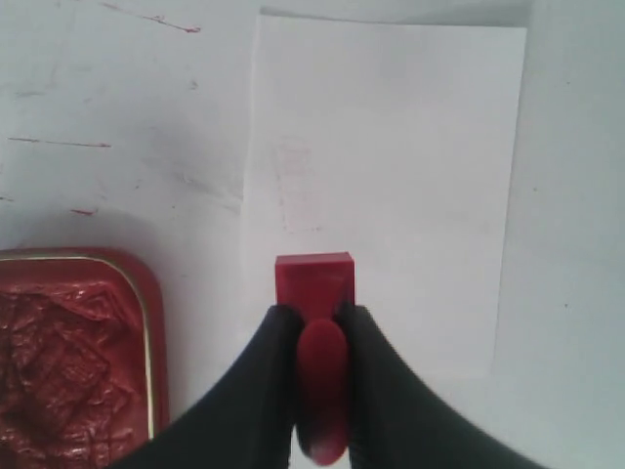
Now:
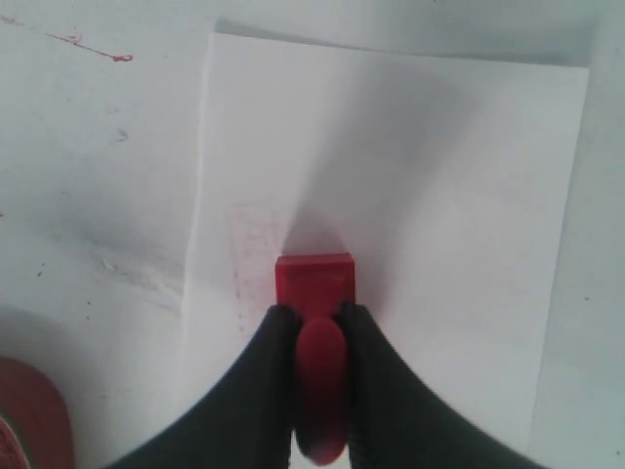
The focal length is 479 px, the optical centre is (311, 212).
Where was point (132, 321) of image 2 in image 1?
[204, 220]
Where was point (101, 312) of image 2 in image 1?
[181, 214]
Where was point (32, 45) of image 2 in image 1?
[128, 22]
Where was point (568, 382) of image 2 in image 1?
[519, 256]
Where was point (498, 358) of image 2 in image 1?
[468, 239]
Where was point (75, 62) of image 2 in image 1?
[159, 33]
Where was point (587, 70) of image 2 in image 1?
[525, 30]
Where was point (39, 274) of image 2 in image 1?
[137, 187]
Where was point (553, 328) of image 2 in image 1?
[507, 217]
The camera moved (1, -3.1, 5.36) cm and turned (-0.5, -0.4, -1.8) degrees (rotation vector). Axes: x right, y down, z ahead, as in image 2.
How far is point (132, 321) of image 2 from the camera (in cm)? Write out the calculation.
In image 1: (204, 220)
Lens distortion: small
Without the rotation = (204, 220) rotated by (0.5, 0.4, 1.8) degrees = (207, 213)
Shift in y = 213 - 321 = -108 px
Pixels from centre = 213 - 212 = 1 px
Depth = (focal length · move down - pixels from centre · move ahead) / shift = (479 · (-3.1) - 1 · 5.36) / (-108) = (-1484.9 - 5.36) / (-108) = -1490.26 / (-108) = 13.8 cm
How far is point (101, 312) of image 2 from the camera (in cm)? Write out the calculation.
In image 1: (181, 214)
Lens distortion: small
Without the rotation = (181, 214) rotated by (0.5, 0.4, 1.8) degrees = (185, 206)
Shift in y = 206 - 312 = -106 px
Pixels from centre = 206 - 212 = -6 px
Depth = (focal length · move down - pixels from centre · move ahead) / shift = (479 · (-3.1) - (-6) · 5.36) / (-106) = (-1484.9 - (-32.16)) / (-106) = -1452.74 / (-106) = 13.7 cm
